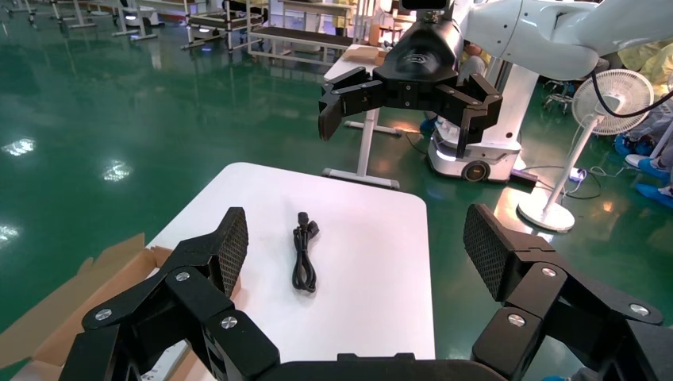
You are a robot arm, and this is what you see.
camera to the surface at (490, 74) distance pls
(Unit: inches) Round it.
73 inches from the camera.
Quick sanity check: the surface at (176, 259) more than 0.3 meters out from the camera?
no
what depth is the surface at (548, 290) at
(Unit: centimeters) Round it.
The camera is 10 centimeters from the surface at (548, 290).
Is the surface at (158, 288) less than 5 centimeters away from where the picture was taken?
no
